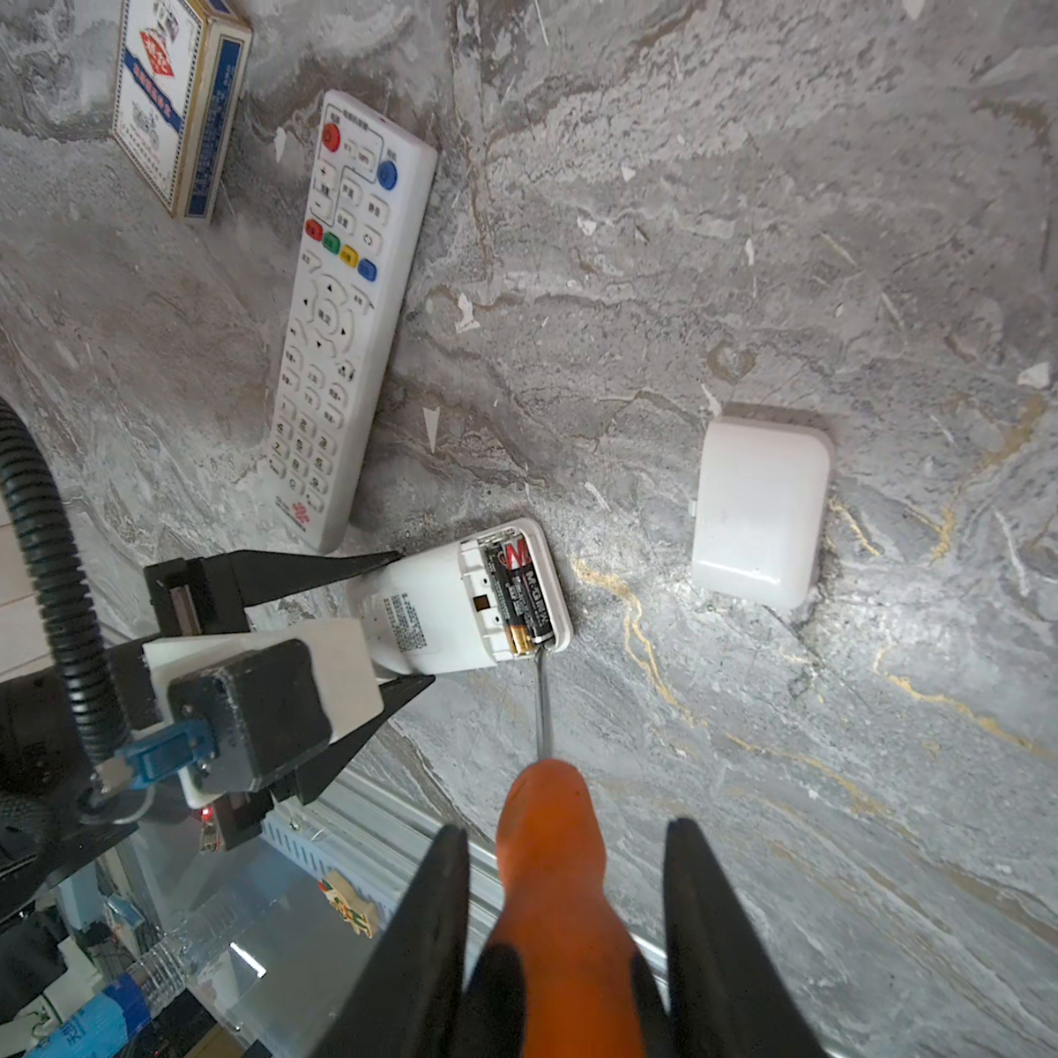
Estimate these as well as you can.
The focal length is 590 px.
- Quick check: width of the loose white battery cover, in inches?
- roughly 1.5 in
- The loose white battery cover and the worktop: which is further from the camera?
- the loose white battery cover
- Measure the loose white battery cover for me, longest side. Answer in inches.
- roughly 2.1 in
